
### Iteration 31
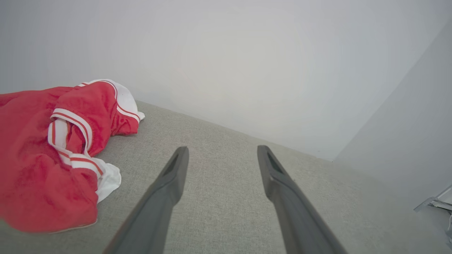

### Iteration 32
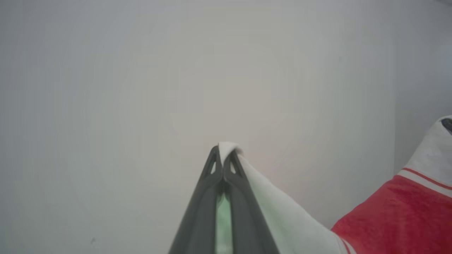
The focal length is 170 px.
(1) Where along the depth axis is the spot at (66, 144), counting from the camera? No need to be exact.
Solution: roughly 289mm
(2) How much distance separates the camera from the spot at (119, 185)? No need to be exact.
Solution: roughly 313mm
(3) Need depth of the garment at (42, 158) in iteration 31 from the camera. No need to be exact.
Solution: roughly 177mm
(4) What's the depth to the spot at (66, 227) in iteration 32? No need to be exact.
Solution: roughly 250mm
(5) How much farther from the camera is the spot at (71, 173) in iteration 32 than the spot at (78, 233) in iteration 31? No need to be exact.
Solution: 117mm
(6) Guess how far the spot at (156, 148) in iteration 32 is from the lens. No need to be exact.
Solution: roughly 335mm
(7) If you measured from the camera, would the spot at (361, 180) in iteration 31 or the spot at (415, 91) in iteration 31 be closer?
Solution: the spot at (361, 180) in iteration 31
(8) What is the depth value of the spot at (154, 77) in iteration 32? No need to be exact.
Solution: roughly 321mm
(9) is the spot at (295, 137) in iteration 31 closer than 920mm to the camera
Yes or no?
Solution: yes
